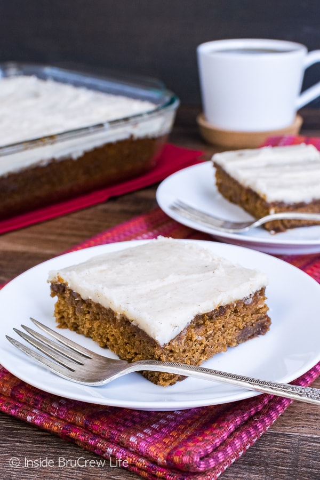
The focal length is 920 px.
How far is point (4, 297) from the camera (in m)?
0.470
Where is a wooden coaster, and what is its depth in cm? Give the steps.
Location: (242, 136)
Endpoints: (201, 135), (299, 131)
Size in the image = √((299 - 201)² + (135 - 131)²) = 98 px
True size ≈ 8.7 cm
Distance from the camera = focal length × true size / size in the image = 920 × 8.7 / 98 = 81.7 cm
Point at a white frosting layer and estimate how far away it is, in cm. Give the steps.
Location: (161, 284)
Endpoints: (49, 279), (265, 284)
Size in the image = √((265 - 49)² + (284 - 279)²) = 216 px
True size ≈ 10.6 cm
Distance from the camera = focal length × true size / size in the image = 920 × 10.6 / 216 = 45.1 cm
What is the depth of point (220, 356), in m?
0.440
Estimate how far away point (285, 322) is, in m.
0.456
